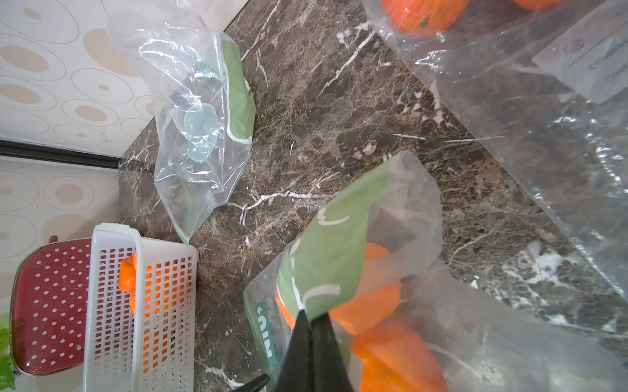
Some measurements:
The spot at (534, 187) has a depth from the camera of 15.9 cm.
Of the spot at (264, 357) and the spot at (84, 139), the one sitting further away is the spot at (84, 139).
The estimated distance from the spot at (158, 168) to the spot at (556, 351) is 49.1 cm.
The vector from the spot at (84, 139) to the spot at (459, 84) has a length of 92.1 cm.
